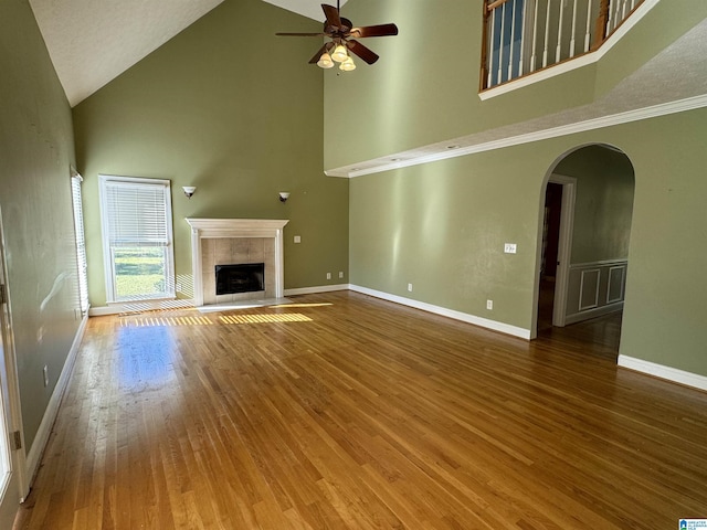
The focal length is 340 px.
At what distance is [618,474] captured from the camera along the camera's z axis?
2072mm

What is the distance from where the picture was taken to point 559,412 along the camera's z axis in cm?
277

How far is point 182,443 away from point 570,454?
2585 mm

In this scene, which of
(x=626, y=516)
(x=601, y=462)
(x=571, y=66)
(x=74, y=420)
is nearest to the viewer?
(x=626, y=516)

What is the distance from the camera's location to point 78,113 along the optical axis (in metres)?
5.14

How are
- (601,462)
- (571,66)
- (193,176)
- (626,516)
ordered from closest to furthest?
(626,516) → (601,462) → (571,66) → (193,176)

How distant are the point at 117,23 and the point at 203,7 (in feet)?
7.68

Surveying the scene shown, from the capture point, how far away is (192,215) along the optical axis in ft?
20.1

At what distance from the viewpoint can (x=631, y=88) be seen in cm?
292

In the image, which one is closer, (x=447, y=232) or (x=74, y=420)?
(x=74, y=420)

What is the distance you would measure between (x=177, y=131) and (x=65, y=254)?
124 inches

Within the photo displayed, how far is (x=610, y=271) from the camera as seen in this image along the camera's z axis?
18.5ft

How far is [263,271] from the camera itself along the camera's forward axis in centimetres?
696

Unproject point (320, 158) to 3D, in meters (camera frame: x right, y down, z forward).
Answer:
(-0.71, -2.31, 7.44)

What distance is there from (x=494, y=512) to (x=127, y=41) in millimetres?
6179

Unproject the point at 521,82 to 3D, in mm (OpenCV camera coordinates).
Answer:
(1814, -1968, 3689)

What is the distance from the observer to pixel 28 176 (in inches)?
95.0

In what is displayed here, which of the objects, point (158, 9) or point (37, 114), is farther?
point (158, 9)

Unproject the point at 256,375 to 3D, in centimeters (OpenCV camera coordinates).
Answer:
(-96, 110, 339)

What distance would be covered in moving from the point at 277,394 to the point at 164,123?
16.8 ft

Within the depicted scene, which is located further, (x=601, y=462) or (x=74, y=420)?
(x=74, y=420)

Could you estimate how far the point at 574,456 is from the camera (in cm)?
222

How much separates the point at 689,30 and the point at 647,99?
3.85 feet
